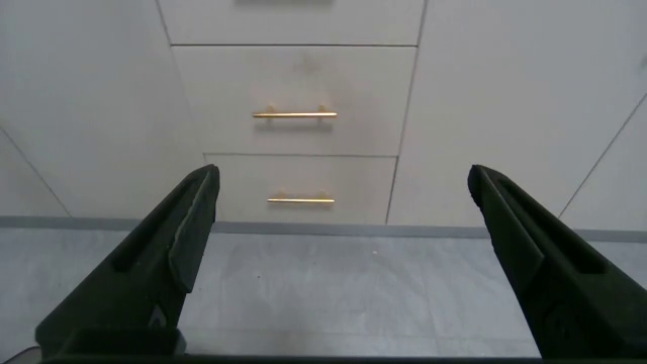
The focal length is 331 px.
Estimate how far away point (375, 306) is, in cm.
72.2
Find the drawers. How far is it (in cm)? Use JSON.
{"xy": [294, 101], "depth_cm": 61.5}
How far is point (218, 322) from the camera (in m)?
0.702
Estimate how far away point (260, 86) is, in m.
0.595
